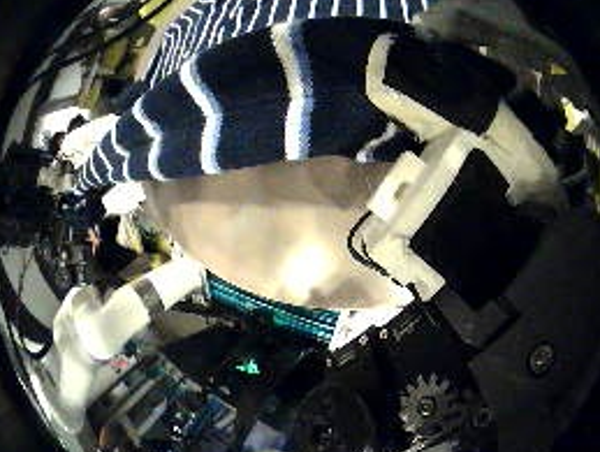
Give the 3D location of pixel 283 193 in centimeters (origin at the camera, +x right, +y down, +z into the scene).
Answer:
(-1.9, -3.7, 20.0)

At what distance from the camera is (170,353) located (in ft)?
0.86

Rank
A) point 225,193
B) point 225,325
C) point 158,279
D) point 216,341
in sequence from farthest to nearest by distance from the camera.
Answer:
point 225,325 → point 216,341 → point 158,279 → point 225,193

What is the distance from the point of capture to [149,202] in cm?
32.4

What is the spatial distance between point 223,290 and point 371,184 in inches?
15.86

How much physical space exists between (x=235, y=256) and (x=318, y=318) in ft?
0.66

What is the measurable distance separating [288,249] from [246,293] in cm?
22.1

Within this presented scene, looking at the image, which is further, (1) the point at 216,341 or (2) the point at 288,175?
(1) the point at 216,341

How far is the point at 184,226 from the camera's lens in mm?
287

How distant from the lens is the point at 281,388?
10.41 inches

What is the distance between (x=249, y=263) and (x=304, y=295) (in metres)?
0.09

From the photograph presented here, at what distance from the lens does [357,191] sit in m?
0.17

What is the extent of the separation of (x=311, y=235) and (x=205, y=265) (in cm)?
21.8

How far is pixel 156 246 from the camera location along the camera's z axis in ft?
4.53

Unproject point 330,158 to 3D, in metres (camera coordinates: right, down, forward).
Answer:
(0.030, -0.069, 0.171)

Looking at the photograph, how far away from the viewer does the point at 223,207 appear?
0.24 m

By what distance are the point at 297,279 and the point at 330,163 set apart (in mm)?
148

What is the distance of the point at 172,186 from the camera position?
0.27 meters

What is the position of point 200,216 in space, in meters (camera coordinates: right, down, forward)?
(-0.162, -0.017, 0.263)

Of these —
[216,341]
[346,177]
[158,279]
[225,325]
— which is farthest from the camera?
[225,325]

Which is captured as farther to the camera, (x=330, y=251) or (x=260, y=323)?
(x=260, y=323)

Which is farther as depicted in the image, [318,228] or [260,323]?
[260,323]

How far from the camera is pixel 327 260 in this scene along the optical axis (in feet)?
0.66
